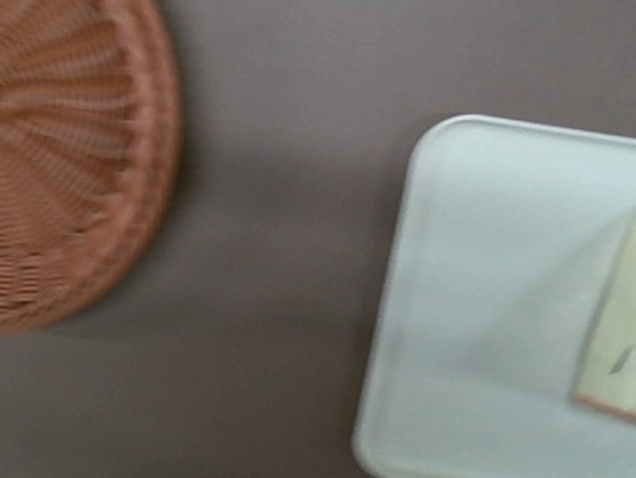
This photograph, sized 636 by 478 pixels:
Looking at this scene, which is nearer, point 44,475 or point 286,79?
point 286,79

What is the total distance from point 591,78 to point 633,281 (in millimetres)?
131

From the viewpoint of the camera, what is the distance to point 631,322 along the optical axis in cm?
47.3

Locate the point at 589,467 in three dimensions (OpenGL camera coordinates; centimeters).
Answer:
(19.7, -16.6, -53.0)

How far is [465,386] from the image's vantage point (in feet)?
1.69

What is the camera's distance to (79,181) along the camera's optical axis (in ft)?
1.54

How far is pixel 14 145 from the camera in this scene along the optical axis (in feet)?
1.52

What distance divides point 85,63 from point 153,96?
7.0 cm

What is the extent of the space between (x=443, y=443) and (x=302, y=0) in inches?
12.53

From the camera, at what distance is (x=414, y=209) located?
479 millimetres

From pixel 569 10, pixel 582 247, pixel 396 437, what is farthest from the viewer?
pixel 396 437

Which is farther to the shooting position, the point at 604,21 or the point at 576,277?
the point at 576,277

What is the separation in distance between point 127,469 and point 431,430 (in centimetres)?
23.5

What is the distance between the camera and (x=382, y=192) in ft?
1.58

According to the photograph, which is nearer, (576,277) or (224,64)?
(224,64)

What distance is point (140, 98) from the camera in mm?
430

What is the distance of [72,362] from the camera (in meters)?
0.52

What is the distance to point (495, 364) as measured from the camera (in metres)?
0.51

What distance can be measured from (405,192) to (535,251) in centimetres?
9.4

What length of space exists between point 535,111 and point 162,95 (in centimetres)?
22.6

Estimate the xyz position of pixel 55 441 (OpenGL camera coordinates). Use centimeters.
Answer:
(-20.3, -15.7, -54.2)

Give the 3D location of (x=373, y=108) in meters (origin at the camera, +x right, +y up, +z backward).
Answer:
(0.034, 0.081, -0.466)

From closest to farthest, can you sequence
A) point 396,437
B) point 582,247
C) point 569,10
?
1. point 569,10
2. point 582,247
3. point 396,437
